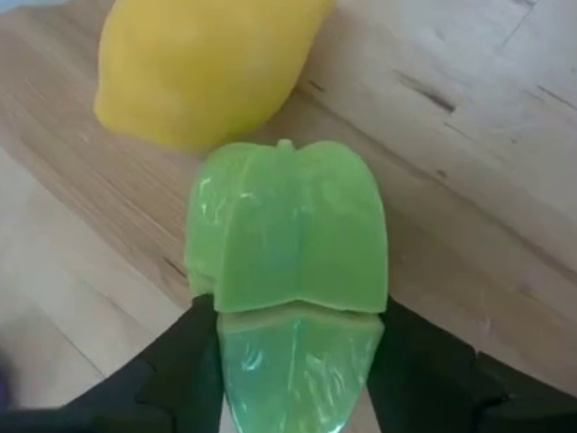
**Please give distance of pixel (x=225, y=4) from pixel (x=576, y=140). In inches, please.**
3.3

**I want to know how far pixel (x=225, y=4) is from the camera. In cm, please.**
9.4

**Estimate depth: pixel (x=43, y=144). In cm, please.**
15.9

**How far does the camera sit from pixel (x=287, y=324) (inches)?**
3.5

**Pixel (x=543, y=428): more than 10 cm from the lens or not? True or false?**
false

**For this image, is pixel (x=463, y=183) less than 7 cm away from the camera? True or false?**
false

